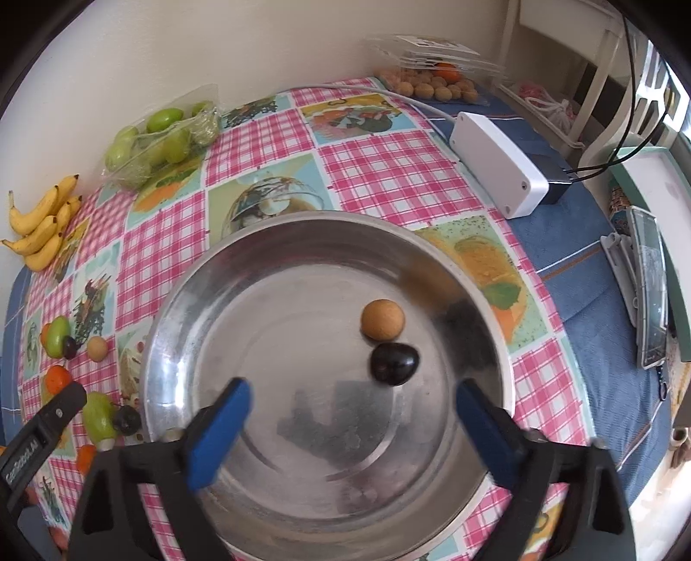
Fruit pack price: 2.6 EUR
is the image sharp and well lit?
It's bright enough overall, but the gripper fingers look blurry and the detail is a bit soft.
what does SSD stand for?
Solid-state drive
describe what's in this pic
A gripper is over a wide metal bowl holding a tan ball-shaped fruit and a dark one, on a patterned tablecloth with more fruit around it.
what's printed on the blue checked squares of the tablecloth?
The checked squares are pink and white, not blue.
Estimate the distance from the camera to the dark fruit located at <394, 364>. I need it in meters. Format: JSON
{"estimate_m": 0.149}
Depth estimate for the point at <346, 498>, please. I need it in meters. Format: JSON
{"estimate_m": 0.137}
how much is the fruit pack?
The fruit pack costs 2.6 EUR.
